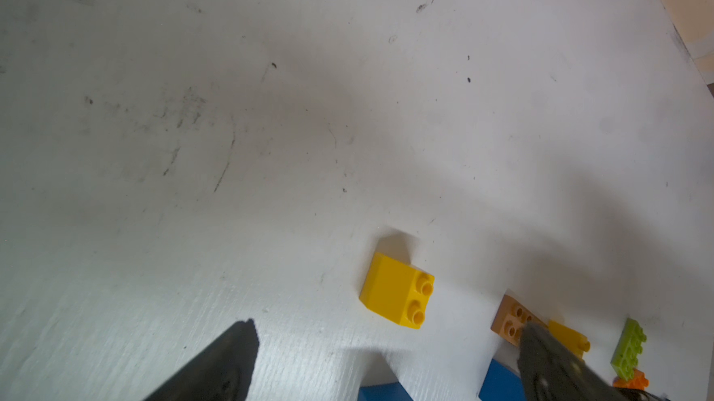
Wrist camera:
### How far is the yellow brick from my fingertips (inches)? Number only.
2.7

